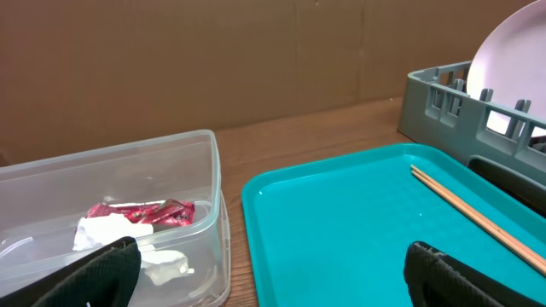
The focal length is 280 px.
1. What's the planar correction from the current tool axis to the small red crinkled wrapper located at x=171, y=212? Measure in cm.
12 cm to the left, 14 cm down
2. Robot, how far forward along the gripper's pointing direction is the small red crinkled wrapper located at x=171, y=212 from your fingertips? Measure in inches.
8 in
